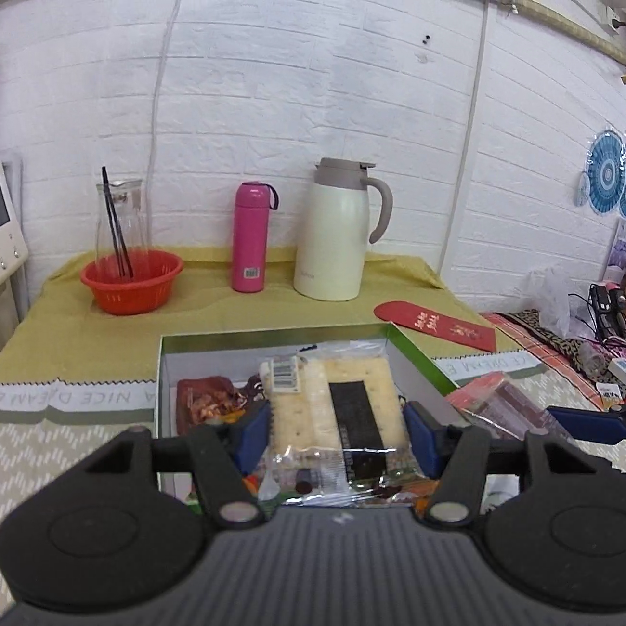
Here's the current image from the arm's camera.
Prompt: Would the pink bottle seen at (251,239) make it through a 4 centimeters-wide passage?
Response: No

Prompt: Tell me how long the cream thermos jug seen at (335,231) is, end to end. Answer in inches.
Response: Around 10.2 inches long.

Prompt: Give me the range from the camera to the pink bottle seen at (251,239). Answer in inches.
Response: Looks like 23.8 inches.

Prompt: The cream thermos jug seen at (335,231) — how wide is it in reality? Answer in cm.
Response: Around 14.4 centimeters, I'd say.

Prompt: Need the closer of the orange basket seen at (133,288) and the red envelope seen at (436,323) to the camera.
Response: Should be the orange basket.

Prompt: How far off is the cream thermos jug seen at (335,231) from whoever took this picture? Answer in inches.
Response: Around 24.2 inches.

